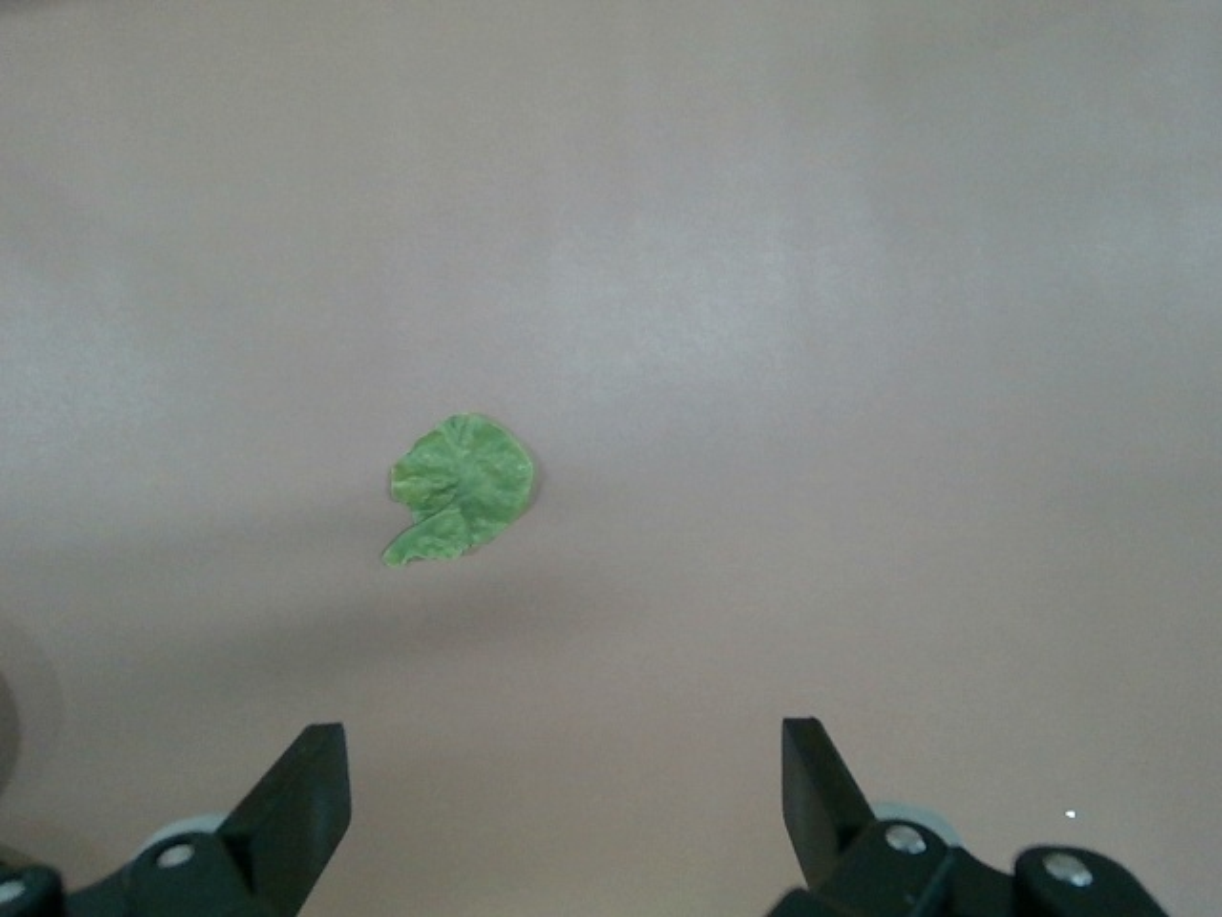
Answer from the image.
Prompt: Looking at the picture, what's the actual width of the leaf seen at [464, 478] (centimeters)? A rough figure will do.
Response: 10

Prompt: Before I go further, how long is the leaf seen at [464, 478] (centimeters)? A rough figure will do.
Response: 14

